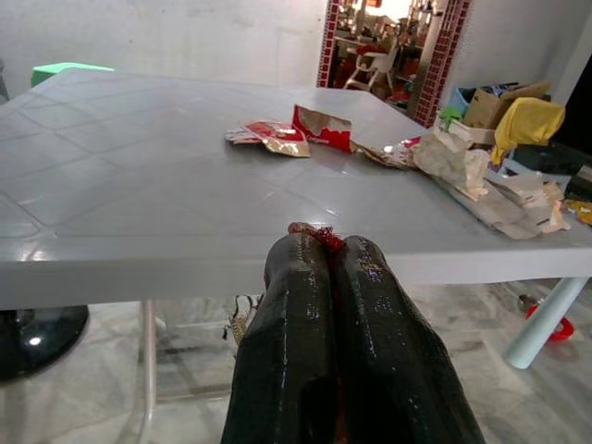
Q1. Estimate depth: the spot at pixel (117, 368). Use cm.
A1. about 103.1 centimeters

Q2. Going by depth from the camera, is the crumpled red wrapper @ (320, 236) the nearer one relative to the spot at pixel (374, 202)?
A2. yes

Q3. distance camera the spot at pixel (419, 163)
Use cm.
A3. about 54.7 centimeters

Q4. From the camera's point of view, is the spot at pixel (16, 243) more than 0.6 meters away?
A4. no

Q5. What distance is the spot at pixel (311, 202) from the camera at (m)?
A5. about 0.437 meters

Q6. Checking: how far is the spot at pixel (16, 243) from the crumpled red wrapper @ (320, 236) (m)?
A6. about 0.319 meters

